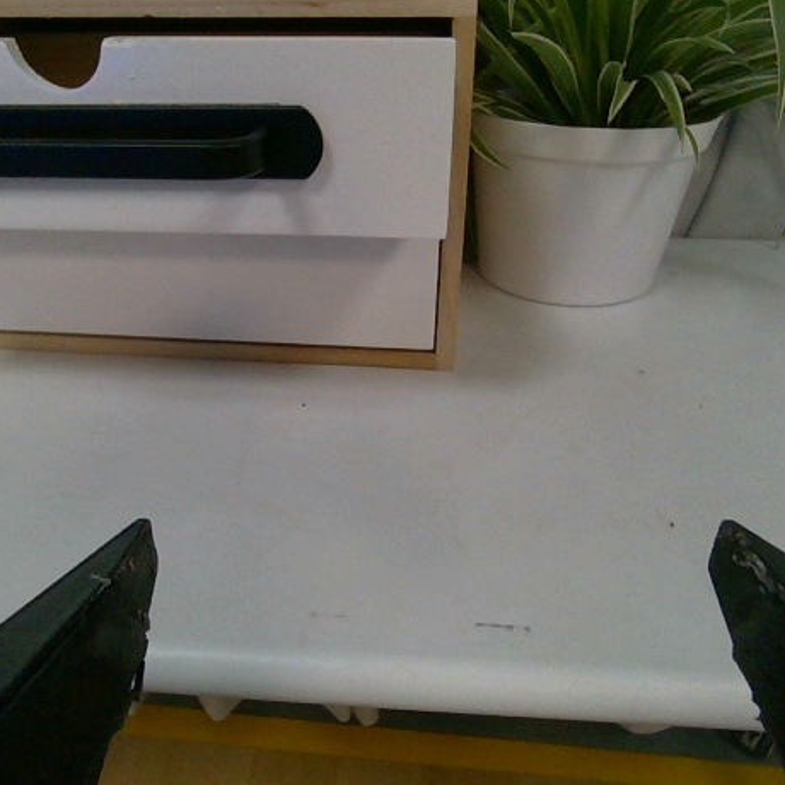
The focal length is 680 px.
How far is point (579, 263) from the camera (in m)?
0.48
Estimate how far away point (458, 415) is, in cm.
38.5
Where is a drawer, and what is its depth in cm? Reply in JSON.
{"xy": [376, 94], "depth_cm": 26.7}
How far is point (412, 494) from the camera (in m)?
0.33
